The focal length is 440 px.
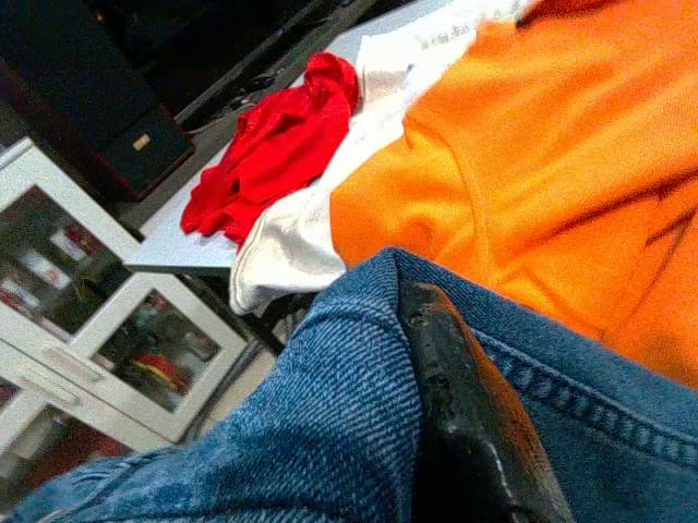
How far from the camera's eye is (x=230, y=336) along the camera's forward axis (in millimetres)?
1320

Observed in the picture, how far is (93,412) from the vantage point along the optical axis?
43.83 inches

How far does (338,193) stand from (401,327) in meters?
0.24

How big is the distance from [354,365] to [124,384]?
128.3 centimetres

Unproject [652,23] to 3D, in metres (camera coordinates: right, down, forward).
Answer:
(0.143, -0.108, 0.203)

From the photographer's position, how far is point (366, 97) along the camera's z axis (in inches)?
22.31

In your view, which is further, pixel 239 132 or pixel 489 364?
pixel 239 132

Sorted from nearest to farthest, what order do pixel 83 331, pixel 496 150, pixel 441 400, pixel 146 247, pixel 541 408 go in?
pixel 441 400
pixel 541 408
pixel 496 150
pixel 146 247
pixel 83 331

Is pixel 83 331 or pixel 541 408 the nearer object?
pixel 541 408

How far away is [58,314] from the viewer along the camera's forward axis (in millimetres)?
1068

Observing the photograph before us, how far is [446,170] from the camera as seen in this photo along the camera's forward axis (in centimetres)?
24.5

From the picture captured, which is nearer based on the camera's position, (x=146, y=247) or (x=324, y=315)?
(x=324, y=315)

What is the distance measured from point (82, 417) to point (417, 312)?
128.9 centimetres

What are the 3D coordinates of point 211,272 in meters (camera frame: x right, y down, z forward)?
(-0.156, 0.020, 0.504)

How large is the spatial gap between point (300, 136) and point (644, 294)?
402mm

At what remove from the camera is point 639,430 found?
106 mm

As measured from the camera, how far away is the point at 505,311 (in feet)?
0.36

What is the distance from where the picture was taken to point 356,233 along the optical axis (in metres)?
0.29

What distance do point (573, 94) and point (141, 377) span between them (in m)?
1.29

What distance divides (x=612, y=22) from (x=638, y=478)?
0.21 meters

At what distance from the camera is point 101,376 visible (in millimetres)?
1118

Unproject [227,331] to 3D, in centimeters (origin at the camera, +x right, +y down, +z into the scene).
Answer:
(-35.7, 22.8, 131.1)

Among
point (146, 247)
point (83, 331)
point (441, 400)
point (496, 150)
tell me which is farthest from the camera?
point (83, 331)
